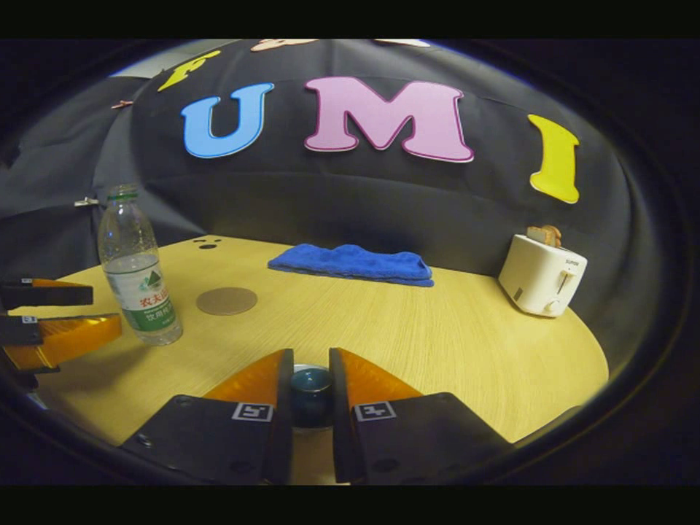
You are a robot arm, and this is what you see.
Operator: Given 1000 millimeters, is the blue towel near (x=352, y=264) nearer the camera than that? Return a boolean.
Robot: true
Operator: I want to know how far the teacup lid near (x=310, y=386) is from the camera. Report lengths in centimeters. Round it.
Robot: approximately 10 centimeters
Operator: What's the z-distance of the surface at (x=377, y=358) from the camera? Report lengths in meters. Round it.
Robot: approximately 0.26 meters
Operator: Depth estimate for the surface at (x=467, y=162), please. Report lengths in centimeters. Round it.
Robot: approximately 46 centimeters
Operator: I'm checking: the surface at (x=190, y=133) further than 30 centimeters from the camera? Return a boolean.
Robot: true
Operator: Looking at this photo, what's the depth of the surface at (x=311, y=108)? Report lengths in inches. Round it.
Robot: approximately 19 inches
